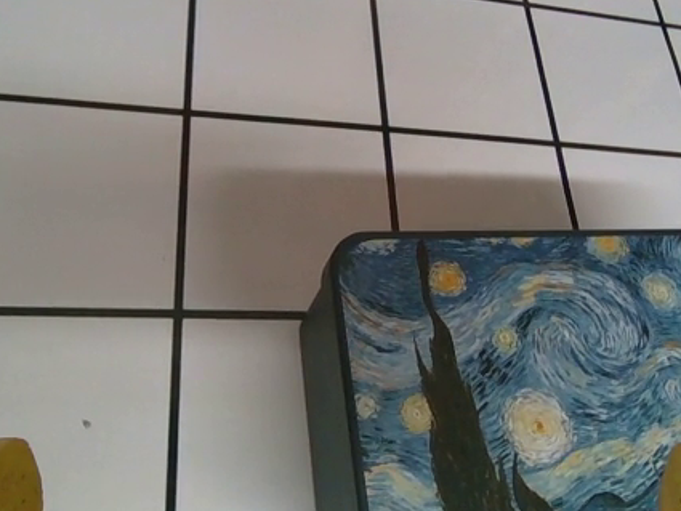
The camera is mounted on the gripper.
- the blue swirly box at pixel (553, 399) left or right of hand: right
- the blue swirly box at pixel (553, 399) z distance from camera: 20.3 cm
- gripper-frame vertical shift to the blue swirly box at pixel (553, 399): down by 6.3 cm
